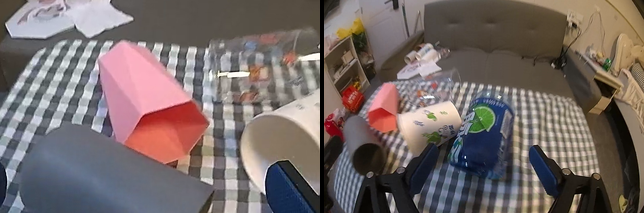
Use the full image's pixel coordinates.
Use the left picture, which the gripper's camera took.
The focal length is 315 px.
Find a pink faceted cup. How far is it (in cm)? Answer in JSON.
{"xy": [148, 104], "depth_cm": 20.6}
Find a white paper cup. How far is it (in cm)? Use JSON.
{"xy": [299, 132], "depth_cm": 17.7}
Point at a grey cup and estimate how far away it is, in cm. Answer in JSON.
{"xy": [115, 201], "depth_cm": 14.6}
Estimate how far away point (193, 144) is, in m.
0.24
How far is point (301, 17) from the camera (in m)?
0.80
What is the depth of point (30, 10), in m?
0.86
